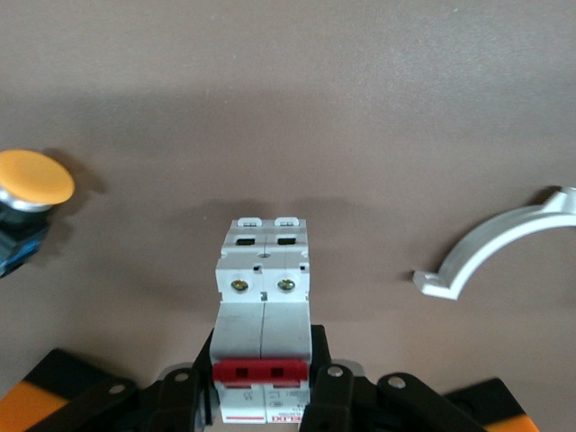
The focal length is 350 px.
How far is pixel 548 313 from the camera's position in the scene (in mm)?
230

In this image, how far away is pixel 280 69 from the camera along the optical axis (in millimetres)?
186

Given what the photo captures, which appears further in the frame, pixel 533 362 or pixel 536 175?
pixel 533 362

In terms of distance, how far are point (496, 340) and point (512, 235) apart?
89 millimetres

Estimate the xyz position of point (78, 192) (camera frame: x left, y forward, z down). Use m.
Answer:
(0.130, 0.213, -0.016)

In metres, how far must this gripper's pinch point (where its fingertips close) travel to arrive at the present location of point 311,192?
0.090

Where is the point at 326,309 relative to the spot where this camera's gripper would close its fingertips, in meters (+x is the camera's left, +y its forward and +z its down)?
(-0.035, 0.071, 0.002)

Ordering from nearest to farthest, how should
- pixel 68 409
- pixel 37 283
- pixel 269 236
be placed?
pixel 68 409 → pixel 269 236 → pixel 37 283

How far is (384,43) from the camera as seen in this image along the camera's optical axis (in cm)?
18.0

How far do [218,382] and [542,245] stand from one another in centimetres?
20.8

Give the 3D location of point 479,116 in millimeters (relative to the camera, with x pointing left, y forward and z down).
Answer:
(-104, 190, -56)

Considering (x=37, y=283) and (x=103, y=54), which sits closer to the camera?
(x=103, y=54)

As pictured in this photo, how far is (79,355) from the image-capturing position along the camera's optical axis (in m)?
0.256

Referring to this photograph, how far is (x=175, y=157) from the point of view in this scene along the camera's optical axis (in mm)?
204

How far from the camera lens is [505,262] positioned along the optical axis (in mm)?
219

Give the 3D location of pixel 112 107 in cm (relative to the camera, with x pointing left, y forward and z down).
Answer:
(10.0, 19.5, -6.2)

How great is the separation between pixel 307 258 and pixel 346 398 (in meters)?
0.054

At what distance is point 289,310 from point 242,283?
0.068 ft

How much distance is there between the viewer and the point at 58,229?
222mm

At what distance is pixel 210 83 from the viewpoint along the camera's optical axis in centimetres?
18.9

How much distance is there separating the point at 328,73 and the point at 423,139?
6.5cm

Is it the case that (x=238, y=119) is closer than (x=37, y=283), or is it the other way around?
(x=238, y=119)

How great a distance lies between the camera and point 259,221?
0.553ft

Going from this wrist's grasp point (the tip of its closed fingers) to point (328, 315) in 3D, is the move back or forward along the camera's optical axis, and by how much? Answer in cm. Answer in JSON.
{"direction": "forward", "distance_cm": 7.2}

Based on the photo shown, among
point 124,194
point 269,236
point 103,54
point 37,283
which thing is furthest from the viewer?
point 37,283

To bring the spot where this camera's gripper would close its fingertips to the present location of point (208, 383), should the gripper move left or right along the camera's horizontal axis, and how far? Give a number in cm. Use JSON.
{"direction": "left", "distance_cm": 1.8}

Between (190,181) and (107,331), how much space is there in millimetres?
132
